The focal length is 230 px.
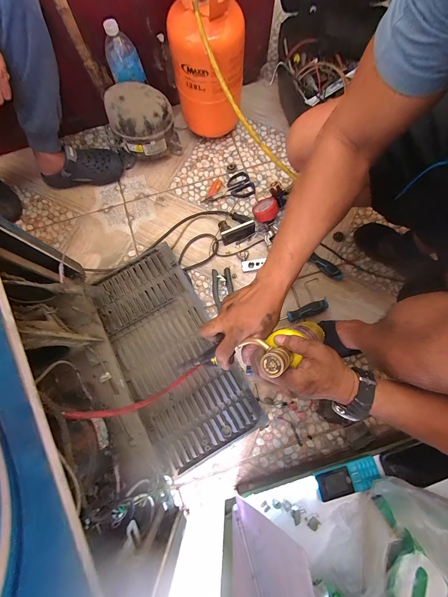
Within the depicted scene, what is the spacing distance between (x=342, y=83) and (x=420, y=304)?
82.7 centimetres

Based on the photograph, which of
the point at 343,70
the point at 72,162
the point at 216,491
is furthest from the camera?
the point at 343,70

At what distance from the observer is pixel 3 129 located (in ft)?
2.31

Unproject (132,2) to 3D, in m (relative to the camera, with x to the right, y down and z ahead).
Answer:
(-0.208, -0.674, 0.547)

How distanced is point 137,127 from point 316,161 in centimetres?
53.5

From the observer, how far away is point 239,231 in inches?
26.54

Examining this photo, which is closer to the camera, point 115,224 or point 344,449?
point 344,449

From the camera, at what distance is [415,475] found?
50.3 cm

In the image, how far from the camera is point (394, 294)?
655 mm

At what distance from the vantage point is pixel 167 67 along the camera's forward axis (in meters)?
0.71

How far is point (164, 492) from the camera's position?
1.578 ft

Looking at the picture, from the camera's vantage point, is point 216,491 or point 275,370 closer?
point 275,370

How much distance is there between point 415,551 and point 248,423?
33.1 centimetres

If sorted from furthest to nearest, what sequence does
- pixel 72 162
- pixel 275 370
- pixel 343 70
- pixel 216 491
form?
pixel 343 70, pixel 72 162, pixel 216 491, pixel 275 370

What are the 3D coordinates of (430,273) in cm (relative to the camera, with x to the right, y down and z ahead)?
(50.8, -6.0, 56.8)

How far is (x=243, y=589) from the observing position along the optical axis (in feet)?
1.40

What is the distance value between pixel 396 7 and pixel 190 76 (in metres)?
0.55

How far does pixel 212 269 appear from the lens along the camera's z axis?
2.208 ft

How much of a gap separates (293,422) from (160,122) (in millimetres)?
868

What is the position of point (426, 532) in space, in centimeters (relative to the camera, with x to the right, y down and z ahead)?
(26.0, 30.0, 29.0)

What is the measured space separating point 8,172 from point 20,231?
592 mm

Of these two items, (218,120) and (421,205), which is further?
(218,120)

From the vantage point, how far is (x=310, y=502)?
454mm
